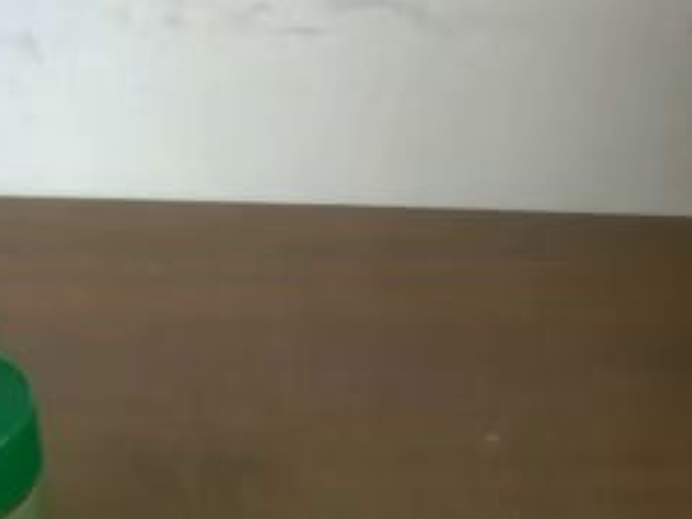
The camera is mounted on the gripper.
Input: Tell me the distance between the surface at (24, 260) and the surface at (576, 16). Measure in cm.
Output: 37 centimeters.
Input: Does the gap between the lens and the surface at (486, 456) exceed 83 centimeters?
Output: No.
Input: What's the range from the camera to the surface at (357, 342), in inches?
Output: 19 inches.
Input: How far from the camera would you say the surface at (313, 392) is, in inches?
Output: 17 inches.
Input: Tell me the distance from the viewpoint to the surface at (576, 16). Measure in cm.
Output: 62 centimeters.
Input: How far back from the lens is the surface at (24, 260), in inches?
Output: 21 inches.
